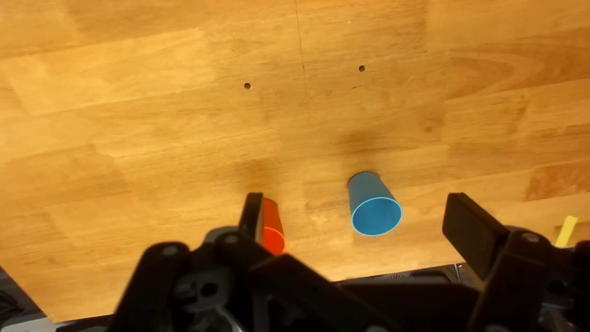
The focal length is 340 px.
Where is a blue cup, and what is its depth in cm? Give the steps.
Position in the image: (375, 209)
Edge pixels: (371, 172), (378, 235)
Apparent size = sqrt((378 - 371)^2 + (235 - 172)^2) = 63 px
Physical size ≈ 10.3 cm
Distance from the camera = focal length * physical size / apparent size = 340 * 10.3 / 63 = 55.6 cm
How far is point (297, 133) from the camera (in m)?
0.527
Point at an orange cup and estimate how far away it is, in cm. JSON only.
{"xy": [273, 238], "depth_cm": 56.6}
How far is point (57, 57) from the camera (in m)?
0.448
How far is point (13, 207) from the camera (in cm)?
57.2
